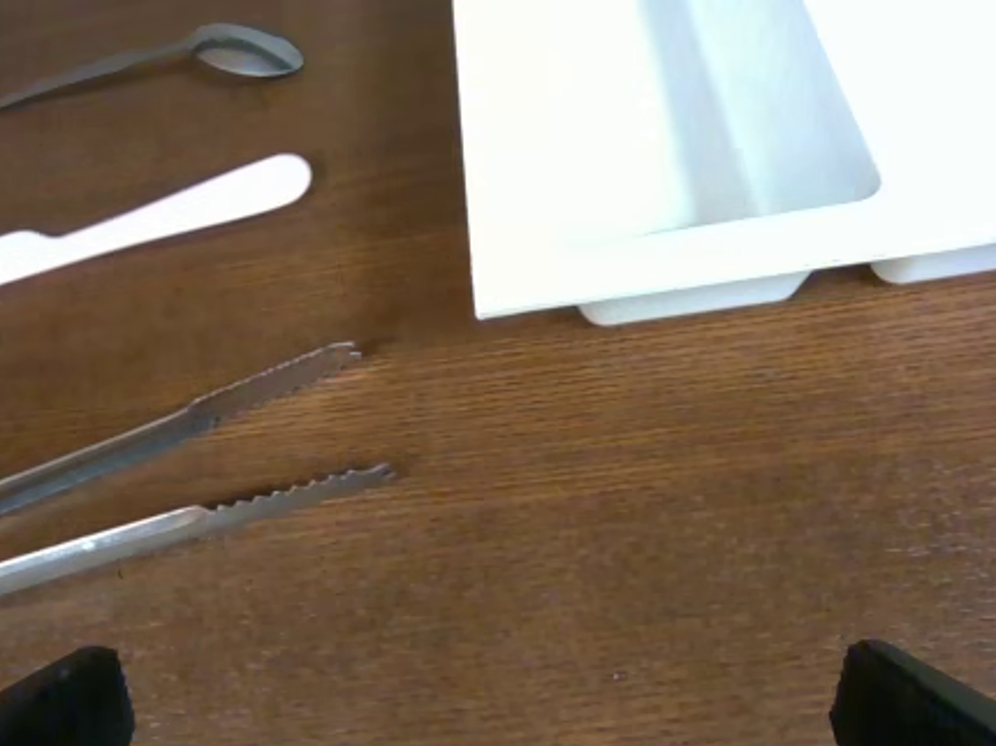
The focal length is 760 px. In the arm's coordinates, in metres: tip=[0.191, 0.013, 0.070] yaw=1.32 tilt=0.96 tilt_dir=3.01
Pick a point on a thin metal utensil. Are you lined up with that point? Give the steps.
Thin metal utensil: pixel (188, 522)
Spot straight below the gripper: (542, 742)
Offset right in the image ≈ -0.094 m
Offset up in the image ≈ 0.055 m
Image right, in the arm's axes = (cos(yaw), sin(yaw)) = (cos(1.32), sin(1.32)) = (0.248, 0.969)
Image up, in the arm's axes = (-sin(yaw), cos(yaw)) = (-0.969, 0.248)
Move = offset right × image right + offset up × image up = -0.094 × (0.248, 0.969) + 0.055 × (-0.969, 0.248) = (-0.077, -0.077) m
Goal = tip + move = (0.191, 0.013) + (-0.077, -0.077) = (0.114, -0.064) m
Length of the move = √((-0.077)² + (-0.077)²) = 0.109 m
Lined up (within 0.02 m)? 0.109 ≥ 0.02, so no
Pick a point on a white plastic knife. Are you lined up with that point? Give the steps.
White plastic knife: pixel (255, 188)
Spot straight below the gripper: (542, 742)
Offset right in the image ≈ -0.092 m
Offset up in the image ≈ 0.174 m
Image right, in the arm's axes = (cos(yaw), sin(yaw)) = (cos(1.32), sin(1.32)) = (0.248, 0.969)
Image up, in the arm's axes = (-sin(yaw), cos(yaw)) = (-0.969, 0.248)
Move = offset right × image right + offset up × image up = -0.092 × (0.248, 0.969) + 0.174 × (-0.969, 0.248) = (-0.191, -0.046) m
Goal = tip + move = (0.191, 0.013) + (-0.191, -0.046) = (0.000, -0.033) m
Length of the move = √((-0.191)² + (-0.046)²) = 0.196 m
Lined up (within 0.02 m)? 0.196 ≥ 0.02, so no
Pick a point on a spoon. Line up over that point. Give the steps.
Spoon: pixel (249, 54)
Spot straight below the gripper: (542, 742)
Offset right in the image ≈ -0.105 m
Offset up in the image ≈ 0.244 m
Image right, in the arm's axes = (cos(yaw), sin(yaw)) = (cos(1.32), sin(1.32)) = (0.248, 0.969)
Image up, in the arm's axes = (-sin(yaw), cos(yaw)) = (-0.969, 0.248)
Move = offset right × image right + offset up × image up = -0.105 × (0.248, 0.969) + 0.244 × (-0.969, 0.248) = (-0.262, -0.041) m
Goal = tip + move = (0.191, 0.013) + (-0.262, -0.041) = (-0.071, -0.028) m
Length of the move = √((-0.262)² + (-0.041)²) = 0.265 m
Lined up before the move (within 0.02 m)? 0.265 ≥ 0.02, so no
